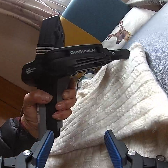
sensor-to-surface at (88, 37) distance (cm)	74.7
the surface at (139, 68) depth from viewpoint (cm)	13.3
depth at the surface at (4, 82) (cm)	138.9
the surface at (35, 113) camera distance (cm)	16.3
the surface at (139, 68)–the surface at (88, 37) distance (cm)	69.7
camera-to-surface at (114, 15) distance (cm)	61.5
